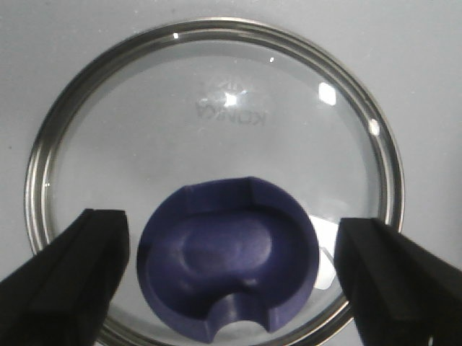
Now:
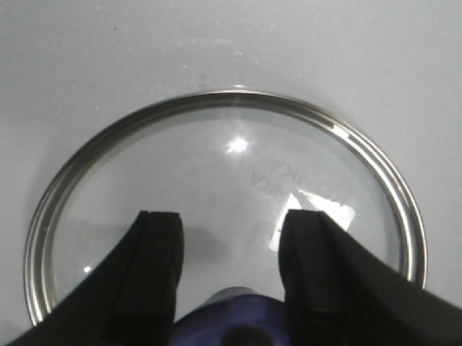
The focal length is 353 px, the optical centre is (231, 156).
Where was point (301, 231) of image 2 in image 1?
on the gripper
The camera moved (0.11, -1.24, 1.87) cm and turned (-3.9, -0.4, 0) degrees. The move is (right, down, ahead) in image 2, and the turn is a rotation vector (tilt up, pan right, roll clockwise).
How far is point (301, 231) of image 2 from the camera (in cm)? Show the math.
In image 1: it moves with the camera, so can't triangulate
Depth by eye ≈ 10.1 cm
